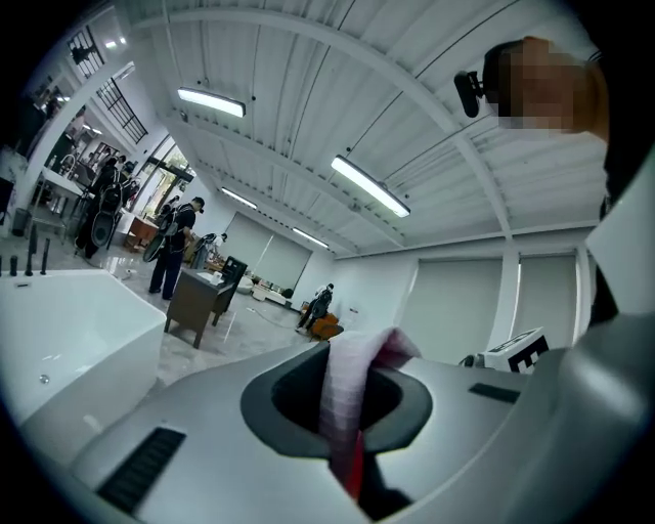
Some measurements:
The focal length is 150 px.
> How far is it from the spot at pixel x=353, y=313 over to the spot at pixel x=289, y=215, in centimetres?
312.4 cm
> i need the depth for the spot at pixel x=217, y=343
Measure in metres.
1.606 m
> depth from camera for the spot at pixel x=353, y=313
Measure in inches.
139.8 in
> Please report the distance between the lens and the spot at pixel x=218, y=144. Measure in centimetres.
239.1 cm
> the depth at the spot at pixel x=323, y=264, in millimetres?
5605 mm
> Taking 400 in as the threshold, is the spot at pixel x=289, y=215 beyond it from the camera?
nope
